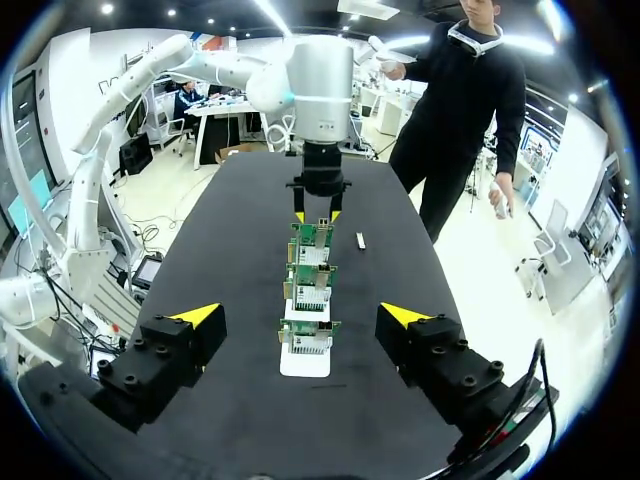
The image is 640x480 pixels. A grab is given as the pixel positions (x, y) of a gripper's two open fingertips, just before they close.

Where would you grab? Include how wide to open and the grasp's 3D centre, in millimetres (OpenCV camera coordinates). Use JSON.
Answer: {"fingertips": [[273, 330], [345, 329]], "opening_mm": 82, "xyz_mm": [2, 110, 221]}

